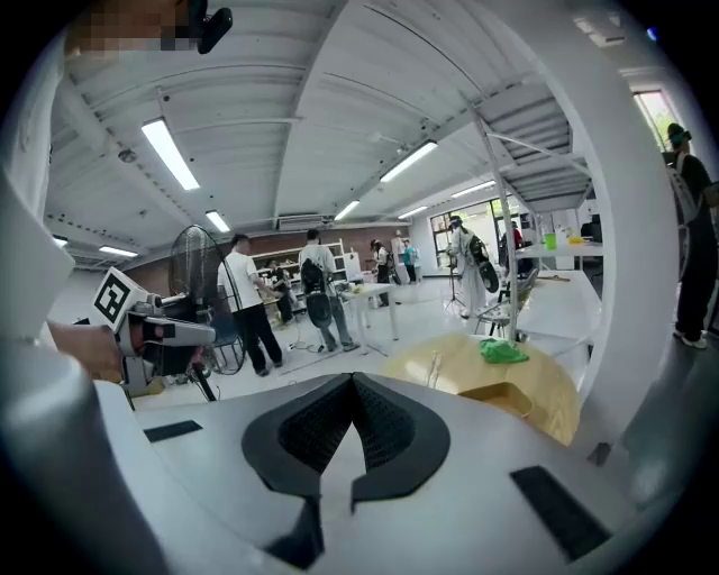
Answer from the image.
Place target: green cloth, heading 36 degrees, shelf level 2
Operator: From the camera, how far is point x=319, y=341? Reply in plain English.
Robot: Roughly 2.63 m.
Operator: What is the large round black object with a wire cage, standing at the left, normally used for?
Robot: It is a fan, used to blow air and keep people cool.
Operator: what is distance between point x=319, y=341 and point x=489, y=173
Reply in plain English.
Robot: Straight line: 5.11 m.
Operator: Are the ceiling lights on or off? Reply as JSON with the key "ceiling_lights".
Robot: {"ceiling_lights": "on"}
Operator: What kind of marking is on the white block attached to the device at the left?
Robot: A black and white square tag pattern
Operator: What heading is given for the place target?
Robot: 36 degrees
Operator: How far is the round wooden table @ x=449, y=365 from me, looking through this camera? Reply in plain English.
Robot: That's 0.51 m.
